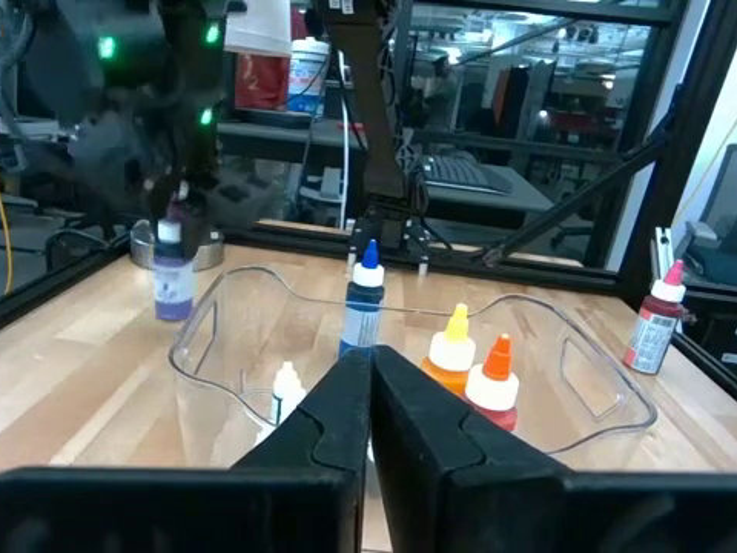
What's the distance from my viewpoint to the spot at pixel (x=169, y=235)? roughly 42 cm
Report the depth value at the spot at pixel (x=639, y=435). roughly 43 cm
Which lies at the greater depth: the spot at pixel (x=100, y=501) or the spot at pixel (x=123, y=347)? the spot at pixel (x=123, y=347)
What's the distance from my viewpoint to the spot at pixel (x=601, y=100)? roughly 335 cm
